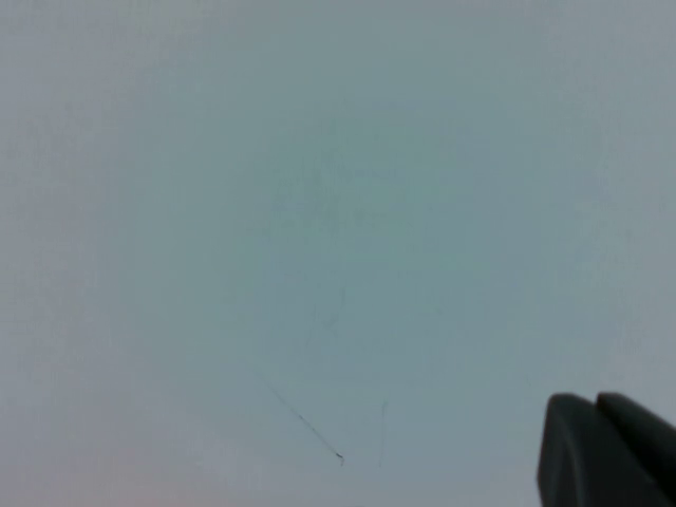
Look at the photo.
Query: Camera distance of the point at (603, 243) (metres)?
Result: 0.367 metres
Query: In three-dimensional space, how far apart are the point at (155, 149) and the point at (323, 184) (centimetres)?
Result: 10.5 centimetres
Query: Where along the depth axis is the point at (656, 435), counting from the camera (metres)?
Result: 0.097 metres
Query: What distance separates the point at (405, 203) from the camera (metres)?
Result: 0.380 metres
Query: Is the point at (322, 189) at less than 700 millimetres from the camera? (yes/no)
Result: Yes
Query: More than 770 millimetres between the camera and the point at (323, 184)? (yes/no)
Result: No
